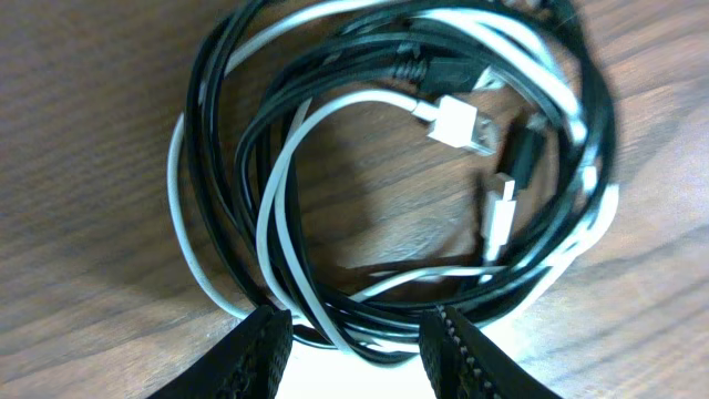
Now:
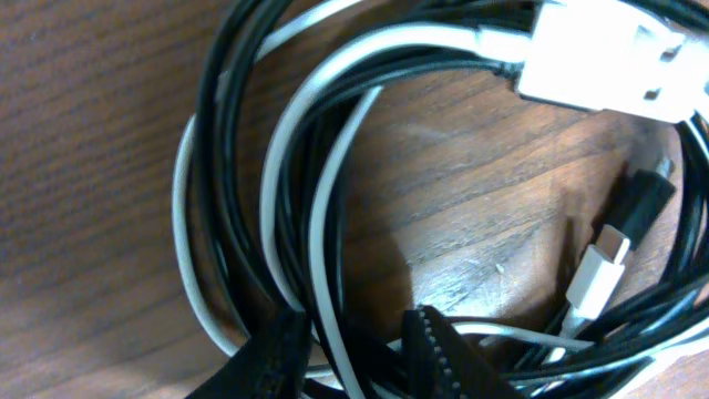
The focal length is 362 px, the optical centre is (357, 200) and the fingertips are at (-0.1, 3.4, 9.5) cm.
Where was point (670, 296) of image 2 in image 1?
[549, 215]
